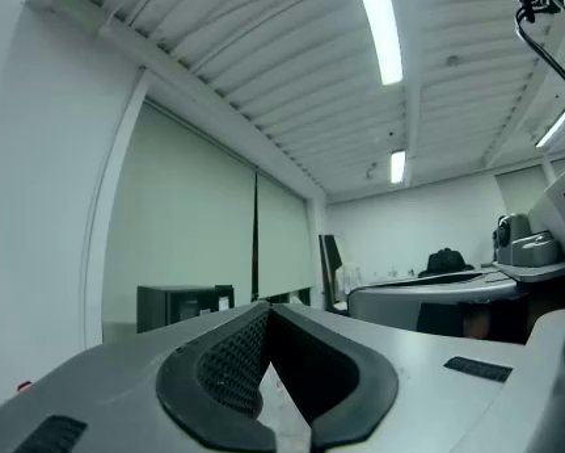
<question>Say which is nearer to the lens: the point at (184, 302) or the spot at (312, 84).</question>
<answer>the point at (184, 302)</answer>
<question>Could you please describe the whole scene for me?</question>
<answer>This is a low, wide-angle view across a pale surface in a white room, with the dark jaws of a gripper at the bottom of the picture. Large pale blinds cover the openings on the left, and a black box-shaped object stands in front of them. On the right are a grey and white counter-like surface with a dark bag-like item on it and some grey equipment, all under a ribbed white ceiling with strip lights.</answer>
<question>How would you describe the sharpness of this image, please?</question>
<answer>The image is rather soft, with little fine detail.</answer>
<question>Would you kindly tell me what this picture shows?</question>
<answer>It shows a gripper with dark jaws at a pale surface inside a white room with blinds, a ribbed ceiling and some grey equipment.</answer>
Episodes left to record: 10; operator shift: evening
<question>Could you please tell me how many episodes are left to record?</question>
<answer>10 episodes</answer>
